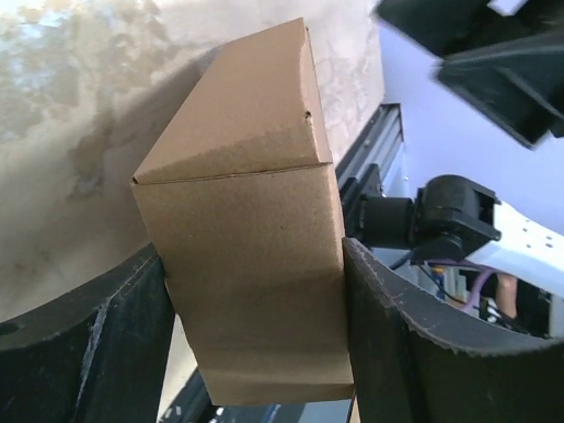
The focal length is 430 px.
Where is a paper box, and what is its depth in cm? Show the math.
Pixel: (237, 185)
Edge pixels: (152, 242), (339, 205)
Apparent size = sqrt((339 - 152)^2 + (242 - 205)^2) = 191 px
Actual size ≈ 5.1 cm
Depth = focal length * actual size / apparent size = 430 * 5.1 / 191 = 11.5 cm
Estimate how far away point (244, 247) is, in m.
0.114
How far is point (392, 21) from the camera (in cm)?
28.1
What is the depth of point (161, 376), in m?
0.115
